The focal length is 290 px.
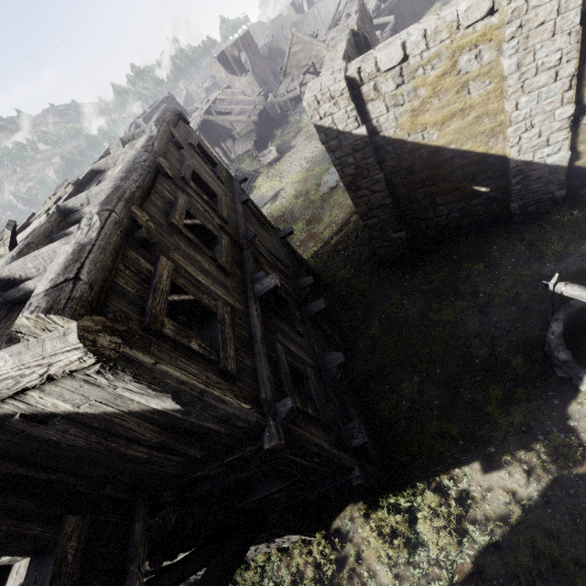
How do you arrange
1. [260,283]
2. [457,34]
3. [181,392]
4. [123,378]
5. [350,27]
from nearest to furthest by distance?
[123,378] < [181,392] < [260,283] < [457,34] < [350,27]

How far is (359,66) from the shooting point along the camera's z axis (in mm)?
7668

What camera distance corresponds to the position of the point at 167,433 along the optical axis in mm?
3424

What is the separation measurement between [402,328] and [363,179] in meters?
5.41

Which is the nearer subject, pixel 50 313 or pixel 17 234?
pixel 50 313

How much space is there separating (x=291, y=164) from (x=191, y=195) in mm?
22270

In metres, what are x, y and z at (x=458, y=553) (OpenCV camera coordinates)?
(3.24, 5.11, 5.75)

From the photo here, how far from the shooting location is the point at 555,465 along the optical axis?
18.9 ft

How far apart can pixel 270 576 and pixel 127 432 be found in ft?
23.1

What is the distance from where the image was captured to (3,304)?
13.5ft

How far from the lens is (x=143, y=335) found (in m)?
3.12

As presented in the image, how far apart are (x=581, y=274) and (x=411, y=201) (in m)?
5.17

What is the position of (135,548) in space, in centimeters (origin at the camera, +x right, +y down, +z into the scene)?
(-206, 336, 385)

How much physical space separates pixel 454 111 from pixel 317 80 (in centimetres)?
401

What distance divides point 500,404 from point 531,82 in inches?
304

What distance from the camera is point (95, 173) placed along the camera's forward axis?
7.48 metres

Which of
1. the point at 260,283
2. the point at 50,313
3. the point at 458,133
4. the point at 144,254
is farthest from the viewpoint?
the point at 458,133

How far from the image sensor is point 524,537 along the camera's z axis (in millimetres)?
5293

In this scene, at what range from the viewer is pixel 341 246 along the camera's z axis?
16.1 meters

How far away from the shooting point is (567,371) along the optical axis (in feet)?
20.6

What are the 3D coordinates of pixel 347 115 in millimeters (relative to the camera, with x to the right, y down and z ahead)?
(1562, -5078, 8398)

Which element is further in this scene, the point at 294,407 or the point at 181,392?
the point at 294,407

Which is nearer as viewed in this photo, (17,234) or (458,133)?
(17,234)
